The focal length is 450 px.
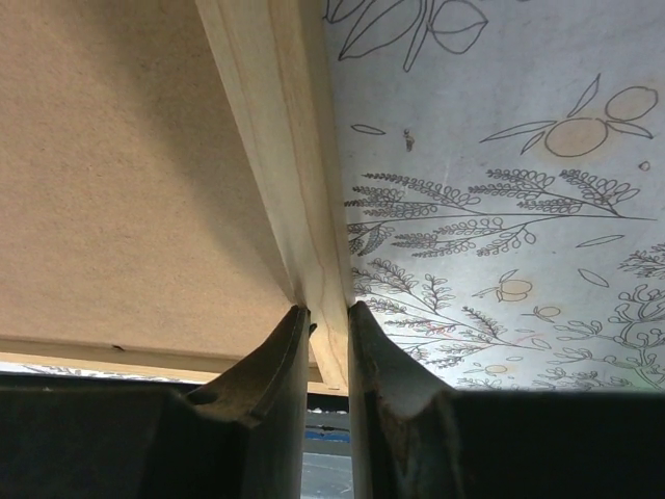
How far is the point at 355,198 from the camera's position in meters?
0.116

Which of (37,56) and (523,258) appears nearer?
(37,56)

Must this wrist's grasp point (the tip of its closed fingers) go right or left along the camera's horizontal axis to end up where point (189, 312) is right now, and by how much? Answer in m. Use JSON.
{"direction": "left", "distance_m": 0.053}

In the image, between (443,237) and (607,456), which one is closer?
(607,456)

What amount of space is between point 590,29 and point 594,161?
0.031 meters

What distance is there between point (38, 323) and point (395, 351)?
0.584 feet

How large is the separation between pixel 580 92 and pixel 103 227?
0.124 meters

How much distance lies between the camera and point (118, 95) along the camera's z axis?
9.0 centimetres

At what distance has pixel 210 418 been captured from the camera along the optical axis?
0.041 m

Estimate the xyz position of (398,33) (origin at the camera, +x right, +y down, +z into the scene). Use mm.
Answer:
(12, -38, 79)

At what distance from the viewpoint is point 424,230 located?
0.404ft

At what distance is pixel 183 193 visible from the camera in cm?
11.3

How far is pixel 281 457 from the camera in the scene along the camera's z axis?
0.071m

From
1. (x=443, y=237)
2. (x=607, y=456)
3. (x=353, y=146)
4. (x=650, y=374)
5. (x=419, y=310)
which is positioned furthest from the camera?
(x=650, y=374)

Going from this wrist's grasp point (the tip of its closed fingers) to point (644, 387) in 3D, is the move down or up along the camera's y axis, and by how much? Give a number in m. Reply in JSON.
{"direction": "down", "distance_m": 0.040}

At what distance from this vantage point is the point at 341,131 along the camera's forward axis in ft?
0.324

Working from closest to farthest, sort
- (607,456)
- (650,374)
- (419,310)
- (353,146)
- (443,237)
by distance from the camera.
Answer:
1. (607,456)
2. (353,146)
3. (443,237)
4. (419,310)
5. (650,374)

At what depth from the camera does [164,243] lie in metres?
0.133

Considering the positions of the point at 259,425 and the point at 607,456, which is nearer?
the point at 607,456

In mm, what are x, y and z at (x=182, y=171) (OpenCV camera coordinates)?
(-36, -19, 106)

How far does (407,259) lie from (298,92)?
0.066 m

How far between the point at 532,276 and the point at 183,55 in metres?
0.111

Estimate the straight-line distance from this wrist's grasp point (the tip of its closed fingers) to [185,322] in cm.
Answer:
6.6

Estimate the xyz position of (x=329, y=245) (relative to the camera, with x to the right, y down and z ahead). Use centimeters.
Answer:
(-0.1, -0.1, 12.8)

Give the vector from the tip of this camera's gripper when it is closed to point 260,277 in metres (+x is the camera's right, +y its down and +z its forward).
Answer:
(-0.021, -0.011, -0.006)

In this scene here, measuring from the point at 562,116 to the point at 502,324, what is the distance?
9.2 cm

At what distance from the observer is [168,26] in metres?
0.077
